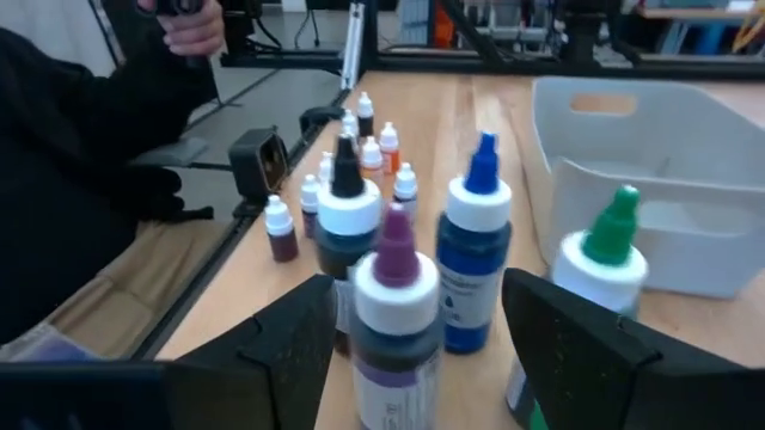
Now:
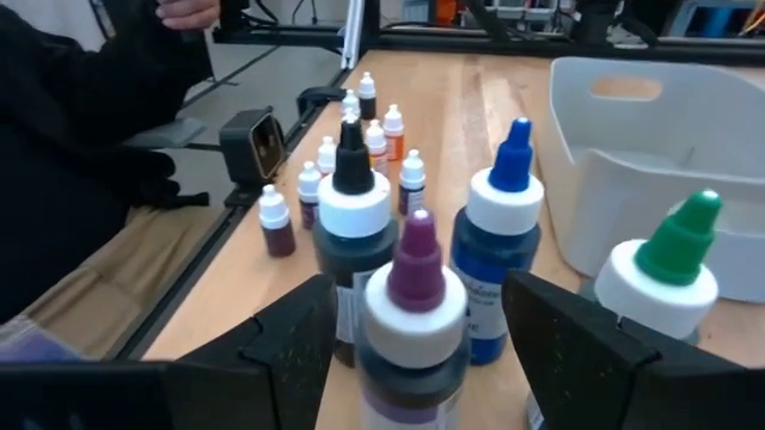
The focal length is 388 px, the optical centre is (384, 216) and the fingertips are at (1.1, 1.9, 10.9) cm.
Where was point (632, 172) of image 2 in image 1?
[596, 178]
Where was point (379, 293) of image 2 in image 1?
[366, 273]
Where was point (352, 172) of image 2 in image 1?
[346, 178]
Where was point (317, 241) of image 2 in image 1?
[317, 243]
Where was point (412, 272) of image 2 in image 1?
[392, 254]
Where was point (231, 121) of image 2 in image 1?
[240, 138]
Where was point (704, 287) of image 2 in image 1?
[635, 266]
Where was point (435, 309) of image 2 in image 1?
[411, 285]
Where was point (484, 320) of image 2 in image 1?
[465, 310]
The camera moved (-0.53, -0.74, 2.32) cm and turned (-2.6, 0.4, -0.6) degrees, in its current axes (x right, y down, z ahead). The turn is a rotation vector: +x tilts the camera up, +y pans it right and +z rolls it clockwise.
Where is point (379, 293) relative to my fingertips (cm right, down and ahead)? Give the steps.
Same point in image 1: (366, 273)
Lens distortion: small
With the camera's turn undone = (366, 273) rotated by (2.6, -0.4, 0.6) degrees = (363, 255)
Parallax in y = 255 - 293 = -38 px
Pixels from centre = 255 - 216 = 39 px
Depth = (focal length * move down - pixels from centre * move ahead) / parallax = (388 * (-0.74) - 39 * 2.32) / (-38) = (-287.12 - 90.48) / (-38) = -377.6 / (-38) = 9.9 cm
Right of the camera = (x - centre x) * depth / focal length = (379 - 384) * 9.9 / 388 = -0.1 cm
Down from the camera = (y - centre y) * depth / focal length = (293 - 216) * 9.9 / 388 = 2.0 cm
From the fingertips = (right, down, depth) - fingertips = (-0.1, 2.0, 9.9) - (1.1, 1.9, 10.9) = (-1.2, 0.1, -1.0) cm
Would closing now pinch that exact spot? yes
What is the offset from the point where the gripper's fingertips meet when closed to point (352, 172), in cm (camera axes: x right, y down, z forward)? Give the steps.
Same point in image 1: (346, 178)
Lens distortion: small
With the camera's turn undone = (346, 178) rotated by (2.6, -0.4, 0.6) degrees = (344, 160)
Parallax in y = 160 - 172 = -12 px
Pixels from centre = 160 - 216 = -56 px
Depth = (focal length * move down - pixels from centre * move ahead) / parallax = (388 * (-0.74) - (-56) * 2.32) / (-12) = (-287.12 - (-129.92)) / (-12) = -157.2 / (-12) = 13.1 cm
Right of the camera = (x - centre x) * depth / focal length = (352 - 384) * 13.1 / 388 = -1.1 cm
Down from the camera = (y - centre y) * depth / focal length = (172 - 216) * 13.1 / 388 = -1.5 cm
From the fingertips = (right, down, depth) - fingertips = (-1.1, -1.5, 13.1) - (1.1, 1.9, 10.9) = (-2.2, -3.4, 2.2) cm
Would closing now pinch that exact spot? no
